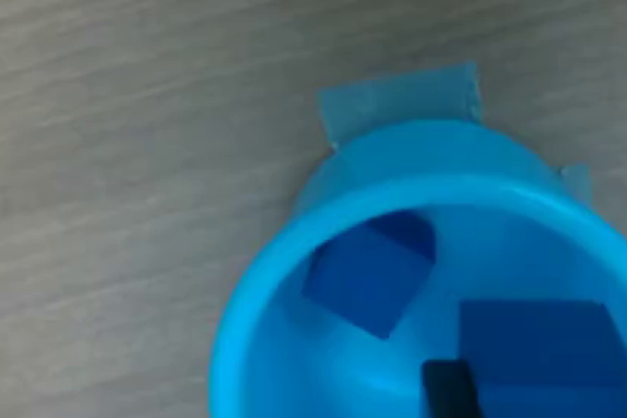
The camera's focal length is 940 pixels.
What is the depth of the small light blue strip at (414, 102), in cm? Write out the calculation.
True size ≈ 4.4 cm
Endpoints: (321, 119), (478, 91)
Size in pixels = √((478 − 321)² + (119 − 91)²) = 159 px
Distance from the camera = focal length × true size ÷ size in pixels = 940 × 4.4 ÷ 159 = 26.0 cm
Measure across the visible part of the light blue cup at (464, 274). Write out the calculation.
True size ≈ 8.5 cm
Endpoints: (218, 330), (623, 239)
Size in pixels = √((623 − 218)² + (330 − 239)²) = 415 px
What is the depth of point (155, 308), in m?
0.277
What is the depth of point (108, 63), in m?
0.259
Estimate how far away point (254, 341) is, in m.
0.212
